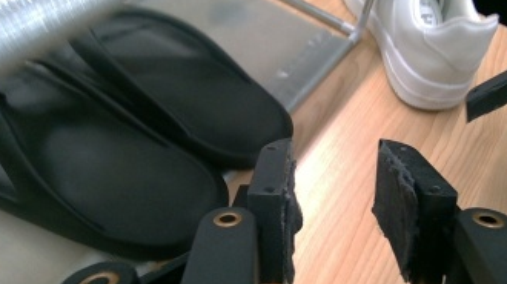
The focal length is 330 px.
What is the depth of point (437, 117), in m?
0.365
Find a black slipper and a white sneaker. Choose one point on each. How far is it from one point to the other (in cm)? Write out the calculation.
Black slipper: pixel (79, 171), depth ≈ 24.2 cm
White sneaker: pixel (432, 33), depth ≈ 30.4 cm
Offset across the image ≈ 30.8 cm
Depth offset = 30.4 - 24.2 = 6.2 cm
Distance = √(offset across the image² + depth offset²) = √(30.8² + 6.2²) = 31.4 cm
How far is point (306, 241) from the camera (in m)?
0.276
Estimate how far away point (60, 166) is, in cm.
24.1
